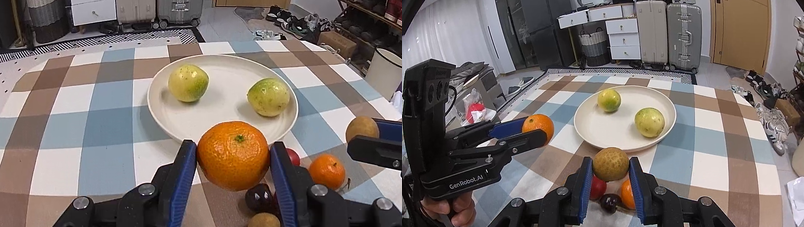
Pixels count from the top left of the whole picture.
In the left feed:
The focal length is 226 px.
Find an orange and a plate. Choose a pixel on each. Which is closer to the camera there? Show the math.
Orange: pixel (233, 155), depth: about 11.0 cm
Plate: pixel (172, 121), depth: about 26.9 cm
Comparison: 11.0 < 26.9
Answer: orange
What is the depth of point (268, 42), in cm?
50.5
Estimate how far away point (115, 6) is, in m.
1.366
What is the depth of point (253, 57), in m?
0.437
